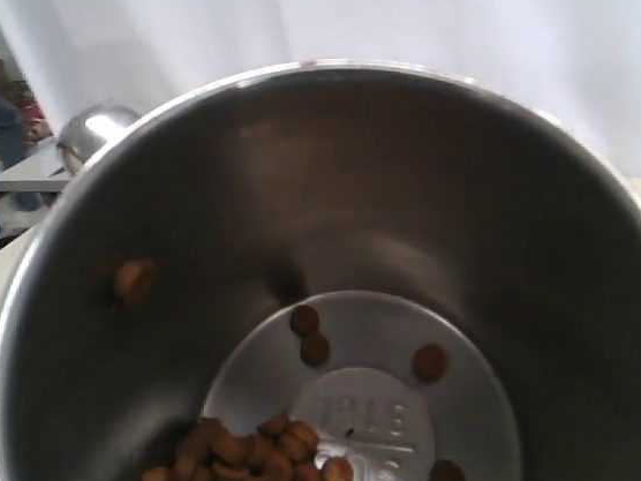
### please estimate depth for the surface at x=382, y=20
Options: 53 inches | 24 inches
24 inches

### From the surface at x=635, y=32, how far is the surface at x=382, y=20?
Options: 44 inches | 10 inches | 27 inches | 16 inches
10 inches

### How much distance separates the camera from the surface at x=105, y=4?
Options: 106 inches | 69 inches | 29 inches | 45 inches
29 inches

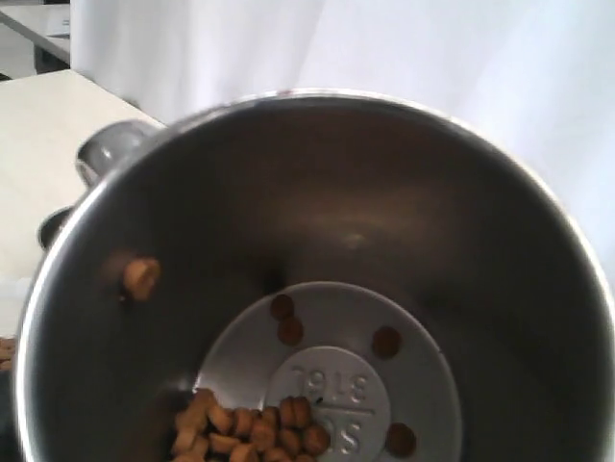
### please estimate depth for the surface at x=274, y=61
Options: 55 inches | 26 inches
26 inches

### From the surface at x=574, y=69, how far is the surface at x=412, y=34?
Options: 4 inches | 7 inches
7 inches

### How much distance separates the camera from the surface at x=216, y=56?
Options: 8 inches | 4 inches | 15 inches | 28 inches
28 inches

